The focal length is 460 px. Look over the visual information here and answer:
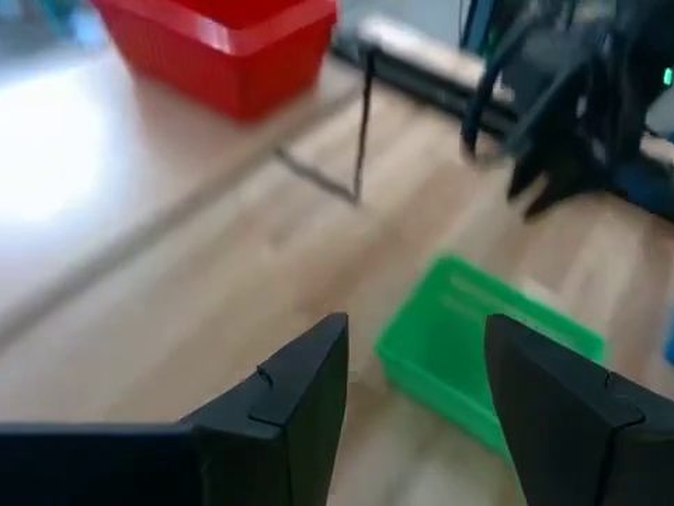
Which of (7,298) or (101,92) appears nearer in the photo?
(7,298)

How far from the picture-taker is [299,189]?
1.726 feet

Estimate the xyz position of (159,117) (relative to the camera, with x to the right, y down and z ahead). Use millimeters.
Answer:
(-129, -99, 346)

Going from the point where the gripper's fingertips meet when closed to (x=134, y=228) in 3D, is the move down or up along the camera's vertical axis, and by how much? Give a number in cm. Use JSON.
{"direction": "up", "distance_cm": 3.4}

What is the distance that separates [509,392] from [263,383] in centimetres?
4.8

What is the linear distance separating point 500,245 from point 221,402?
0.463m

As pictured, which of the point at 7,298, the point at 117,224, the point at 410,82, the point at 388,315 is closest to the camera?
the point at 7,298

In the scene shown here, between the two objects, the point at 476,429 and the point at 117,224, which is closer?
the point at 117,224

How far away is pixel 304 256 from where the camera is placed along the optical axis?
46.3 cm

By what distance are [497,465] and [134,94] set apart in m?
0.399

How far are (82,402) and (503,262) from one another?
0.398 m

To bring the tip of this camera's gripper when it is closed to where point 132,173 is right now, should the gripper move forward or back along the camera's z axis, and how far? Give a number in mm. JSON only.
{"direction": "forward", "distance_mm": 200}

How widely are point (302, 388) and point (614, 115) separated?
255 mm

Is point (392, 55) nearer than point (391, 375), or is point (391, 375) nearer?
point (391, 375)

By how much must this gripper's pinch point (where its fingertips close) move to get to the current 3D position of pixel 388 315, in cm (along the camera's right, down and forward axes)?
(2.7, 3.8, 31.5)

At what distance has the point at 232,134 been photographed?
0.340 m

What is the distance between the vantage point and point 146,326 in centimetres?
40.5

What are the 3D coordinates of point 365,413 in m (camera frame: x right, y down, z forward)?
(0.024, 0.129, 0.362)

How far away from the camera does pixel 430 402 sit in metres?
0.355

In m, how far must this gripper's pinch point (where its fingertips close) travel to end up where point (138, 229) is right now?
0.220

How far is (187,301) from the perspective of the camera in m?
0.423

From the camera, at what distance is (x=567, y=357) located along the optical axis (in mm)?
76

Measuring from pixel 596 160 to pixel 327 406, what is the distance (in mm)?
255

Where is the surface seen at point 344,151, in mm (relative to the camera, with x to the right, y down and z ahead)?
(11, -128, 574)

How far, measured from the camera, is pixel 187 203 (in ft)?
0.970

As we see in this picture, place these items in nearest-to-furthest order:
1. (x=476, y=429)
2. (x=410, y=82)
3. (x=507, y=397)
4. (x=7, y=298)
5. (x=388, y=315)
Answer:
(x=507, y=397), (x=7, y=298), (x=476, y=429), (x=388, y=315), (x=410, y=82)

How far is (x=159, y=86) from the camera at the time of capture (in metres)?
0.372
